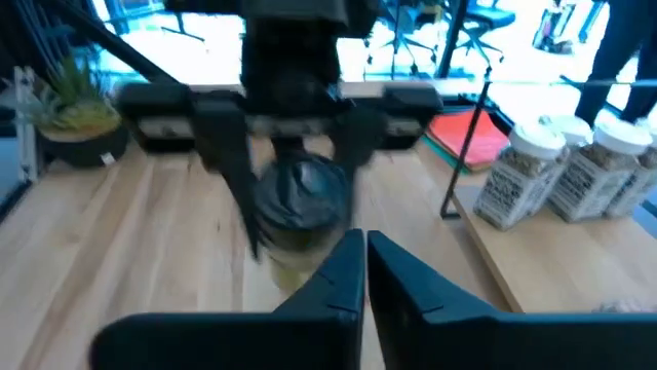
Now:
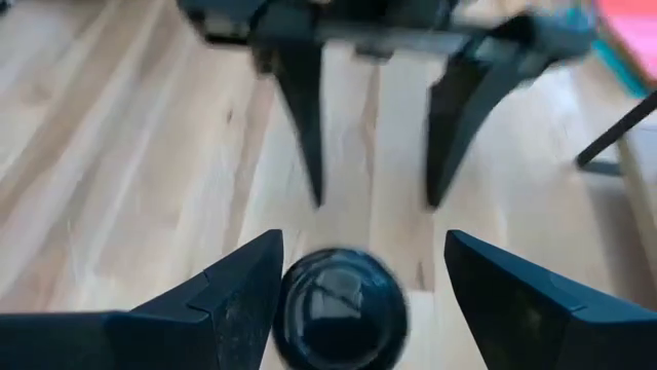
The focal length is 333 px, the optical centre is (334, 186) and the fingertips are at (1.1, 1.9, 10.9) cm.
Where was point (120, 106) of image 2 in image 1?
[136, 234]
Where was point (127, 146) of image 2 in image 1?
[148, 258]
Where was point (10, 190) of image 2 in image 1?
[61, 306]
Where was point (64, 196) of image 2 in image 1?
[106, 300]
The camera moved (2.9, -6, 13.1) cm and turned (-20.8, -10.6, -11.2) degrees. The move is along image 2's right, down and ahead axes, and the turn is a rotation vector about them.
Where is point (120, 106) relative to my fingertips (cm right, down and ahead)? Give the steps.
In image 1: (136, 234)
Lens distortion: small
Corrected for the turn = (136, 234) rotated by (20.8, 10.6, 11.2) degrees = (214, 81)
Disparity in x = 214 - 120 = 94 px
Pixels from centre = 214 - 334 = -120 px
Depth = (focal length · move right - pixels from centre · move ahead) / disparity = (333 · 2.9 - (-120) · 13.1) / 94 = (965.7 - (-1572)) / 94 = 2537.7 / 94 = 27.0 cm
Right of the camera ≈ -17.6 cm
Down from the camera ≈ -6.5 cm
From the fingertips = (right, down, depth) - fingertips = (-17.6, -6.5, 27.0) - (1.1, 1.9, 10.9) = (-18.7, -8.4, 16.1) cm
Between the fingers? no
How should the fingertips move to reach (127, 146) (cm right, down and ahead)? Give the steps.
In image 1: (148, 258)
Lens distortion: small
Corrected for the turn = (148, 258) rotated by (20.8, 10.6, 11.2) degrees = (223, 106)
Disparity in x = 223 - 127 = 96 px
Pixels from centre = 223 - 334 = -111 px
Depth = (focal length · move right - pixels from centre · move ahead) / disparity = (333 · 2.9 - (-111) · 13.1) / 96 = (965.7 - (-1454.1)) / 96 = 2419.8 / 96 = 25.2 cm
Right of the camera = (x - centre x) · depth / focal length = (127 - 334) · 25.2 / 333 = -15.7 cm
Down from the camera = (y - centre y) · depth / focal length = (146 - 186) · 25.2 / 333 = -3.0 cm
From the fingertips = (right, down, depth) - fingertips = (-15.7, -3.0, 25.2) - (1.1, 1.9, 10.9) = (-16.8, -4.9, 14.3) cm
Between the fingers? no
